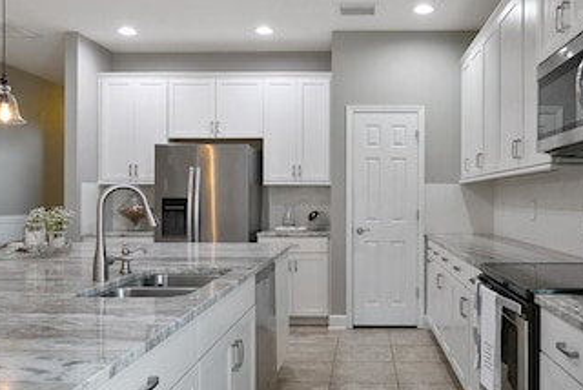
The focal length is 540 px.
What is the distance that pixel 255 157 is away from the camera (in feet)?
18.2

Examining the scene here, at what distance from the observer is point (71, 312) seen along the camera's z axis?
5.00 ft

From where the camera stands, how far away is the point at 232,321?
7.06 ft

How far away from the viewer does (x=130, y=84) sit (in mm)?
5820

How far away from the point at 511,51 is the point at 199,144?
3409mm

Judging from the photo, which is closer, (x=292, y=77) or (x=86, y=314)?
(x=86, y=314)

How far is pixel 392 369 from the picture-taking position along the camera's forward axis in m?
3.78

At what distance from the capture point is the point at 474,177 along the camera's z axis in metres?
4.08

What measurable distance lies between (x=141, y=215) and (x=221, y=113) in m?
1.38

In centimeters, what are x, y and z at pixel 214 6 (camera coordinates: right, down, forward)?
(-61, -155, 454)

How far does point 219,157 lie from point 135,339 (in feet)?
13.5

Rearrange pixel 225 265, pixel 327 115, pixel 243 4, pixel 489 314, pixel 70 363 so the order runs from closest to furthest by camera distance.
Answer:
1. pixel 70 363
2. pixel 489 314
3. pixel 225 265
4. pixel 243 4
5. pixel 327 115

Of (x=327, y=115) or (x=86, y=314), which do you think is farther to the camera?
(x=327, y=115)

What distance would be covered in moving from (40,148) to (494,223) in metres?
6.24

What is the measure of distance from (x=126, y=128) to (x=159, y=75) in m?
0.64

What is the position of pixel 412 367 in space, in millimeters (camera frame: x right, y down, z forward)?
(887, 1247, 3791)

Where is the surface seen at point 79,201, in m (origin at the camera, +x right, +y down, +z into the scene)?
(-2.01, 0.07, 5.49)

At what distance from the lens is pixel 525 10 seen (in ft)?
8.76

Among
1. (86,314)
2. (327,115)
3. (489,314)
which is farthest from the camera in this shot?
(327,115)

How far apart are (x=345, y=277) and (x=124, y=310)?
367cm

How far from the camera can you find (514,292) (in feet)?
6.05

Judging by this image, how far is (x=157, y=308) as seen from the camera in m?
1.55

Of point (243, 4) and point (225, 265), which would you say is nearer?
point (225, 265)
